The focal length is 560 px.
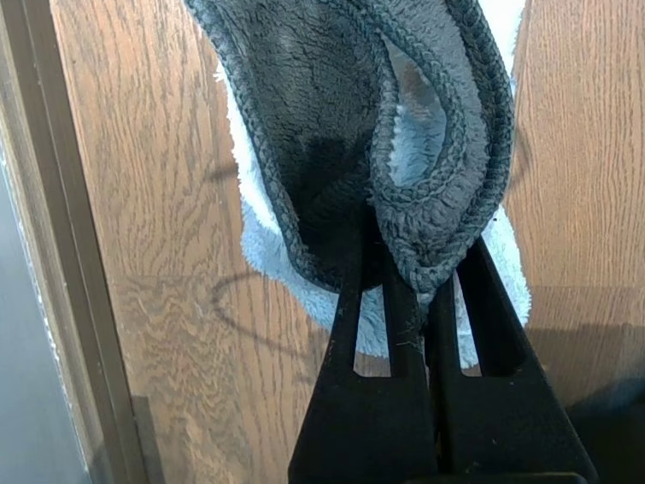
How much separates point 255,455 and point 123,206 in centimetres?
30.7

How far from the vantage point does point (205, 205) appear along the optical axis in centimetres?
50.4

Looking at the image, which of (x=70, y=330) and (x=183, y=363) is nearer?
(x=70, y=330)

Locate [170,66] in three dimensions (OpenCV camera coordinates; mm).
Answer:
(-120, -140, 454)

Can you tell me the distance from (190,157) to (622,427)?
445 millimetres

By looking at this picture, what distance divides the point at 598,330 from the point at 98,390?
1.571ft

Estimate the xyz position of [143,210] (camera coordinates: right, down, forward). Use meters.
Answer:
(-0.158, -0.028, 0.510)

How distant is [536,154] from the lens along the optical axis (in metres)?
0.46

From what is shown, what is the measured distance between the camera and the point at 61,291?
0.48 m

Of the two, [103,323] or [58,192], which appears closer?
[58,192]

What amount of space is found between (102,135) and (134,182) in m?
0.05

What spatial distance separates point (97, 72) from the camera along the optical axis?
0.46 meters

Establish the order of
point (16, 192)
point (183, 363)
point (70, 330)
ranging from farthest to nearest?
1. point (183, 363)
2. point (70, 330)
3. point (16, 192)

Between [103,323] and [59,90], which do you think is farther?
[103,323]

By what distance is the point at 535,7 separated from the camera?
40.9 centimetres

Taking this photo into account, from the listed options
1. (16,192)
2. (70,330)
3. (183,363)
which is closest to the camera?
(16,192)

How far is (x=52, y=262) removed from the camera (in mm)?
465

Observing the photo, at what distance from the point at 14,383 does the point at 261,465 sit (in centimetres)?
28.5

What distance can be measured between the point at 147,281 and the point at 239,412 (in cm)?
17.3

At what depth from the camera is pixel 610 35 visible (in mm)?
412

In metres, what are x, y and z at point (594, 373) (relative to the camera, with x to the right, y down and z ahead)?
(0.274, 0.132, 0.541)

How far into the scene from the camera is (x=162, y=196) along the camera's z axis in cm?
50.3

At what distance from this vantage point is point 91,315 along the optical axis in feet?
1.71
